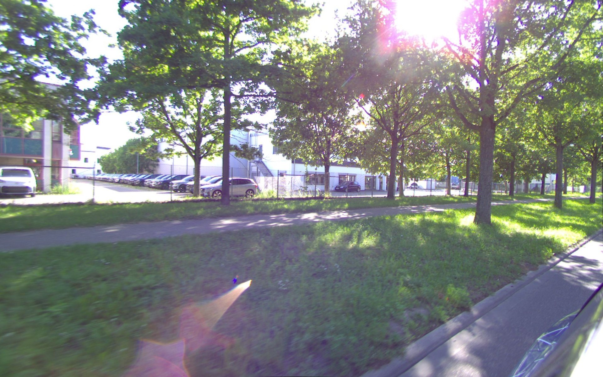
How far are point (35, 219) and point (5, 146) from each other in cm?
2029

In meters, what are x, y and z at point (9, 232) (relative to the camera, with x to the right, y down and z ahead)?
(-6.28, 1.01, 6.81)

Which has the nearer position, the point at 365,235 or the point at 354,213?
the point at 365,235

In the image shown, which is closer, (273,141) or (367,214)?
(367,214)

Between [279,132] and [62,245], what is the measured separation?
660 inches

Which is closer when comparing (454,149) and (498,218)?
(498,218)

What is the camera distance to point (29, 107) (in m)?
11.6

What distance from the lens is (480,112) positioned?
33.4 ft

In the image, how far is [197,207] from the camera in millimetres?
11828

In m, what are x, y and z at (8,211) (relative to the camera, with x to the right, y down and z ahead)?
(-8.87, 0.79, 9.56)

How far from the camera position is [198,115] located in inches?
641

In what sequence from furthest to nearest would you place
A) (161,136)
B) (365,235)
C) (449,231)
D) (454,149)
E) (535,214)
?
(454,149), (161,136), (535,214), (449,231), (365,235)

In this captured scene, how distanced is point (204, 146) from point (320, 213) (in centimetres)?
896

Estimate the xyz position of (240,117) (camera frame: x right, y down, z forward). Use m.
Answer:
(-3.10, -3.49, 16.81)

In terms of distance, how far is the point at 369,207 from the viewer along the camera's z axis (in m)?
15.2

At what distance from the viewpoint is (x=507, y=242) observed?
7397 mm

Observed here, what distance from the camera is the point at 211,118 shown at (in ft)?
51.9

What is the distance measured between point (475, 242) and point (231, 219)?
6.81 meters

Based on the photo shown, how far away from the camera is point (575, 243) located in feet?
26.0

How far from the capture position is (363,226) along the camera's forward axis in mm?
9207

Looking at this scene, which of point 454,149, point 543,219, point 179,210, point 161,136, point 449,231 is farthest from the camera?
point 454,149

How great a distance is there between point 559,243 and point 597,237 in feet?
9.86

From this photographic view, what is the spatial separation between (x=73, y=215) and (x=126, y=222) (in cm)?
192
